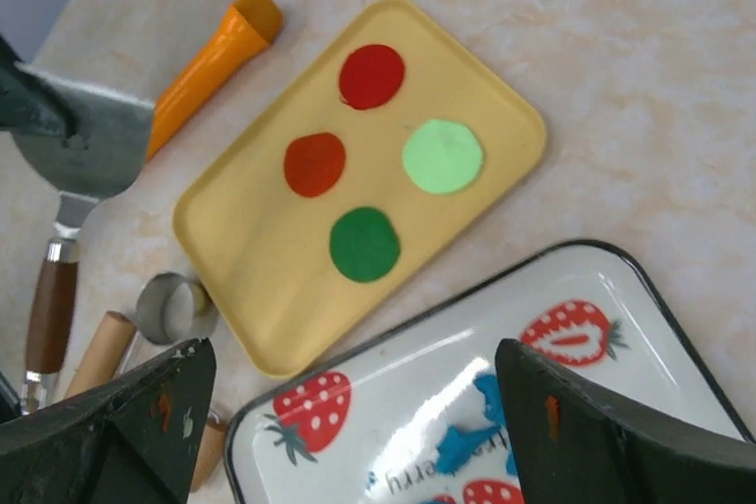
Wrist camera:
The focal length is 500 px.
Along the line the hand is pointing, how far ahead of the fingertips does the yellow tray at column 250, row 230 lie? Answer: 256 millimeters.
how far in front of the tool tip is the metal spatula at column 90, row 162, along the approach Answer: 173 millimeters.
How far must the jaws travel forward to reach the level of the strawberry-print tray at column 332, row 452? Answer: 72 millimeters.
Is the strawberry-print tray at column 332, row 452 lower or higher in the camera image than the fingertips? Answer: Lower.
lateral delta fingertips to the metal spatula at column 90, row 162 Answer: 165 millimeters left.
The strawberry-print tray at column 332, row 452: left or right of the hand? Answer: Left.
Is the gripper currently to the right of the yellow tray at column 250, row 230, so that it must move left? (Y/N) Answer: Y.
